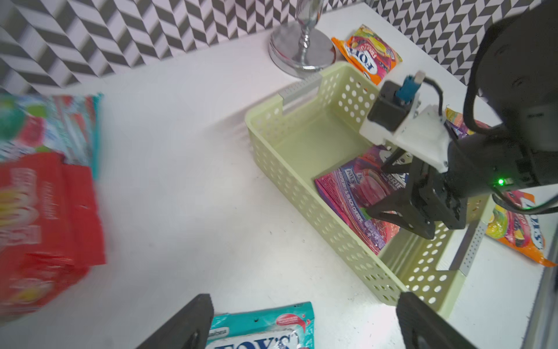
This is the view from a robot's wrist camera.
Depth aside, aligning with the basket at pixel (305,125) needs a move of 2.4 centimetres to the right and 1.5 centimetres up.
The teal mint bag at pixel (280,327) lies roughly 16.7 centimetres from the fingertips.
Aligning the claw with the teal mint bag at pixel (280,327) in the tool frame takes 1.5 centimetres to the left and 15.1 centimetres down.
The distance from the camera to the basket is 36.4 centimetres.
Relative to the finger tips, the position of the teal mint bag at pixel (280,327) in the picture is lower.
